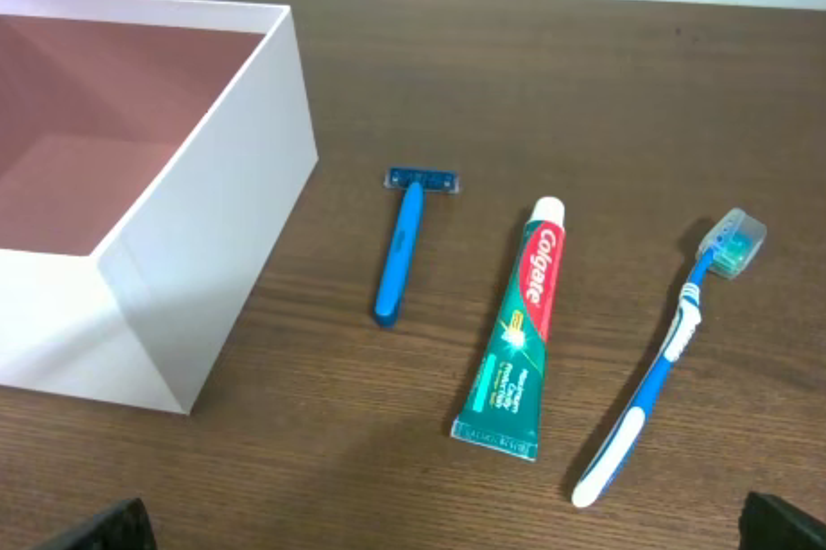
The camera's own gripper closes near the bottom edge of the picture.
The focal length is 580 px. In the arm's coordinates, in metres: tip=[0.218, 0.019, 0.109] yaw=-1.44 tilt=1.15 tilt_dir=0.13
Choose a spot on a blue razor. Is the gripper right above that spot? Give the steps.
Blue razor: at (398, 249)
Where the gripper would land: below the image
Error right in the image: about -0.019 m
Error up in the image: about 0.183 m
Image right, in the arm's axes = (cos(yaw), sin(yaw)) = (cos(-1.44), sin(-1.44)) = (0.130, -0.991)
Image up, in the arm's axes = (-sin(yaw), cos(yaw)) = (0.991, 0.130)
Move = error right * image right + error up * image up = -0.019 * (0.130, -0.991) + 0.183 * (0.991, 0.130) = (0.179, 0.043) m
New position = tip + move = (0.218, 0.019) + (0.179, 0.043) = (0.397, 0.062) m
Length of the move = sqrt(0.179^2 + 0.043^2) = 0.184 m
Lined up (within 0.02 m)? 0.184 >= 0.02, so no
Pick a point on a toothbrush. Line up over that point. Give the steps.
Toothbrush: at (663, 364)
Where the gripper would land: below the image
Error right in the image: about 0.099 m
Error up in the image: about 0.115 m
Image right, in the arm's axes = (cos(yaw), sin(yaw)) = (cos(-1.44), sin(-1.44)) = (0.130, -0.991)
Image up, in the arm's axes = (-sin(yaw), cos(yaw)) = (0.991, 0.130)
Move = error right * image right + error up * image up = 0.099 * (0.130, -0.991) + 0.115 * (0.991, 0.130) = (0.127, -0.083) m
New position = tip + move = (0.218, 0.019) + (0.127, -0.083) = (0.345, -0.064) m
Length of the move = sqrt(0.127^2 + (-0.083)^2) = 0.152 m
Already lined up (within 0.02 m)? 0.152 >= 0.02, so no
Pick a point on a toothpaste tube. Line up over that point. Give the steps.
Toothpaste tube: at (516, 330)
Where the gripper would land: below the image
Error right in the image: about 0.035 m
Error up in the image: about 0.128 m
Image right, in the arm's axes = (cos(yaw), sin(yaw)) = (cos(-1.44), sin(-1.44)) = (0.130, -0.991)
Image up, in the arm's axes = (-sin(yaw), cos(yaw)) = (0.991, 0.130)
Move = error right * image right + error up * image up = 0.035 * (0.130, -0.991) + 0.128 * (0.991, 0.130) = (0.131, -0.018) m
New position = tip + move = (0.218, 0.019) + (0.131, -0.018) = (0.349, 0.001) m
Length of the move = sqrt(0.131^2 + (-0.018)^2) = 0.132 m
Already lined up (within 0.02 m)? 0.132 >= 0.02, so no
